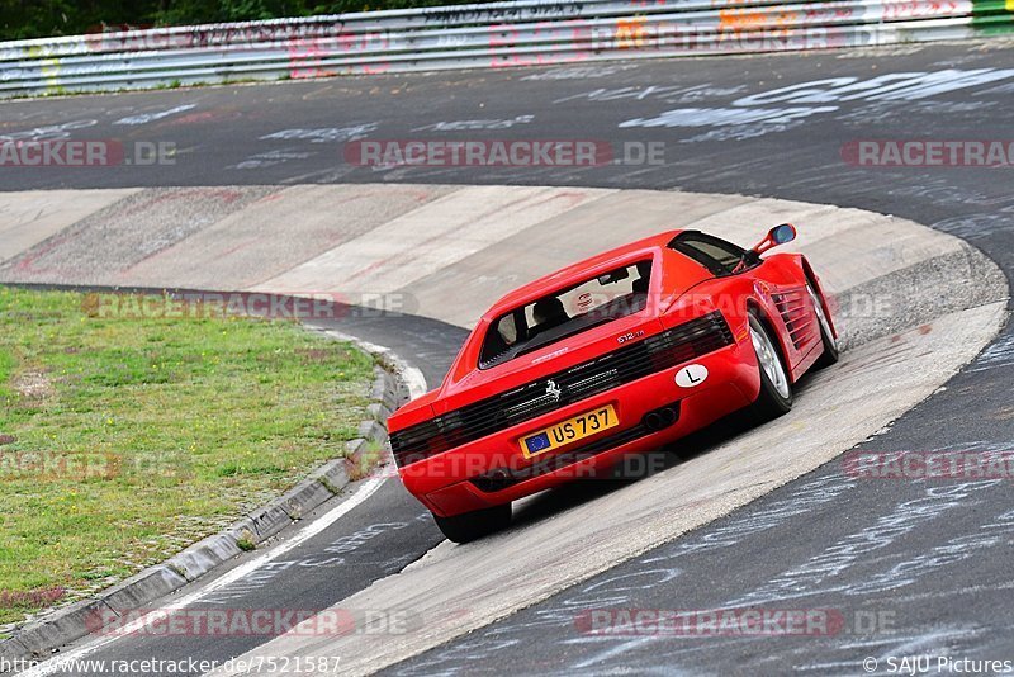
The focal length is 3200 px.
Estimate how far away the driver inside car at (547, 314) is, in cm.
1843.7
